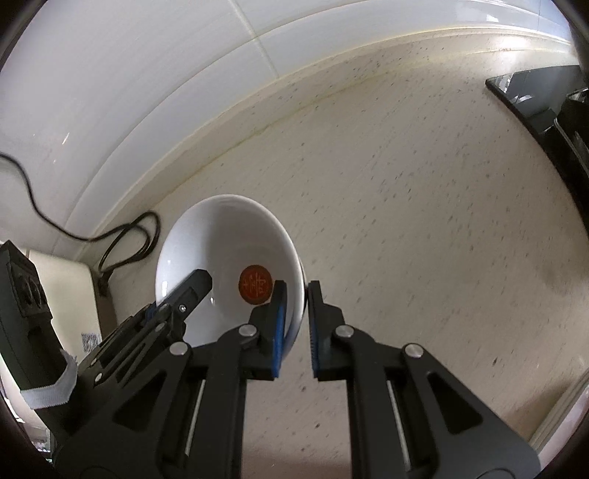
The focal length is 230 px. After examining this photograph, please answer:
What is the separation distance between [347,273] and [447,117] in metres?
0.171

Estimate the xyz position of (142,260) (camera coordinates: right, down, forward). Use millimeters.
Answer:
(-184, 30, 223)

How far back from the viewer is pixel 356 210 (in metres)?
0.157

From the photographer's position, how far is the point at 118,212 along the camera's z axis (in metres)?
0.214

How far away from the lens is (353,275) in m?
0.143

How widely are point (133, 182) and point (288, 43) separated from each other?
212mm

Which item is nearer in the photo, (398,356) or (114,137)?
(398,356)

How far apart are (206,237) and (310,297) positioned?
0.084 m

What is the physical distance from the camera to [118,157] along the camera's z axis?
0.164m

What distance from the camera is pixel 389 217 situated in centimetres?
14.7

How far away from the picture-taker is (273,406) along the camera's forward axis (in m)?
0.128

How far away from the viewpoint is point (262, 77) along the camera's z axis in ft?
0.542

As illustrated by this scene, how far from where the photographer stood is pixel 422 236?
135 mm

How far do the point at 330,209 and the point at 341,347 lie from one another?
0.109m

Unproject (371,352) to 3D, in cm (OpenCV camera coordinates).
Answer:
(2.5, 3.9, 6.5)

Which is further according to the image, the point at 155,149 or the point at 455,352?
the point at 155,149

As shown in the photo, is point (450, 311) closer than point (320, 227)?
Yes

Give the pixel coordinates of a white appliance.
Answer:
[66, 280]
